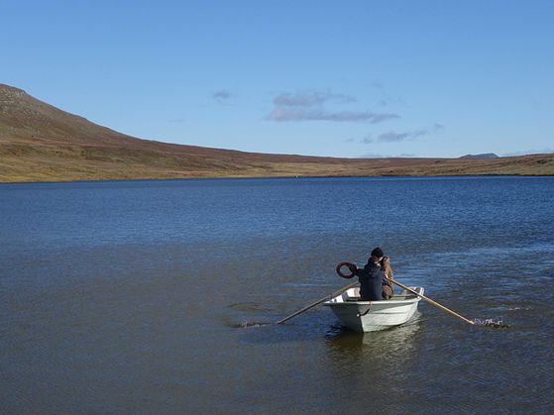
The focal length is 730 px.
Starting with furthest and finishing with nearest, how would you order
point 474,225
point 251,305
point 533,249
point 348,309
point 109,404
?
point 474,225 > point 533,249 > point 251,305 > point 348,309 > point 109,404

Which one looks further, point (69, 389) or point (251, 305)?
point (251, 305)

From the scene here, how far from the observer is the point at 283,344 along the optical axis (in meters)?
16.0

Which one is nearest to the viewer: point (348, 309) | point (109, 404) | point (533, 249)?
point (109, 404)

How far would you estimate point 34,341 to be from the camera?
16.6 metres

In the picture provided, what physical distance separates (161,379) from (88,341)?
143 inches

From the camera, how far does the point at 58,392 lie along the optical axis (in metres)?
12.9

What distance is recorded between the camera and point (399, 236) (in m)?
37.8

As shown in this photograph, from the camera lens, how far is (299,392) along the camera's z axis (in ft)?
41.3

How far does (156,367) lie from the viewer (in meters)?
14.3

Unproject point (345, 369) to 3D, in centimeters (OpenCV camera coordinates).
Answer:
(131, 311, 1387)

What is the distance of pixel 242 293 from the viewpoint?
871 inches

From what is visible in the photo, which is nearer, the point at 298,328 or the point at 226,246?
the point at 298,328

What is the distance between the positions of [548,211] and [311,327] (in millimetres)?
40770

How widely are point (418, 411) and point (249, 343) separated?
5.54 meters

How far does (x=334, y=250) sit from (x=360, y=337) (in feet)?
53.0

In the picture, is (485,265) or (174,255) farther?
(174,255)

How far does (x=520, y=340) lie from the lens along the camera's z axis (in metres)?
15.7

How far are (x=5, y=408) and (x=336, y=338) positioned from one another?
7.17 m

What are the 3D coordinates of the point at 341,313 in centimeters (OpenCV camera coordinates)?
(147, 241, 1649)

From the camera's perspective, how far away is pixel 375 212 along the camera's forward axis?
190ft

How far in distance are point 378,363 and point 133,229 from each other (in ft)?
107

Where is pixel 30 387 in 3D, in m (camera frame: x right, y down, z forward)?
(-4.42, 3.24, 13.30)
